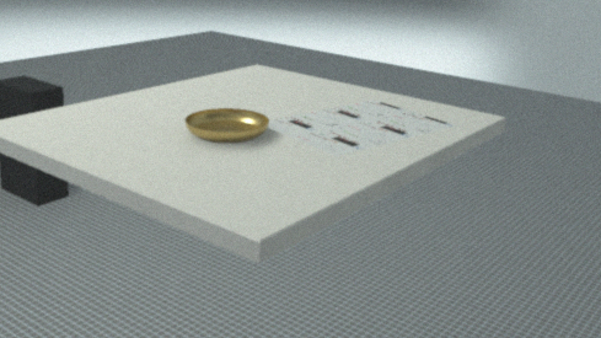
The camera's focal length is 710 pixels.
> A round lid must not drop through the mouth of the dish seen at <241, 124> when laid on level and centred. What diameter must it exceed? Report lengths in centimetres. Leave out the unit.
14
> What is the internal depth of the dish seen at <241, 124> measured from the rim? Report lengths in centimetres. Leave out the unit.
2
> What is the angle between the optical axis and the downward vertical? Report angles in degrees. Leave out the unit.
70
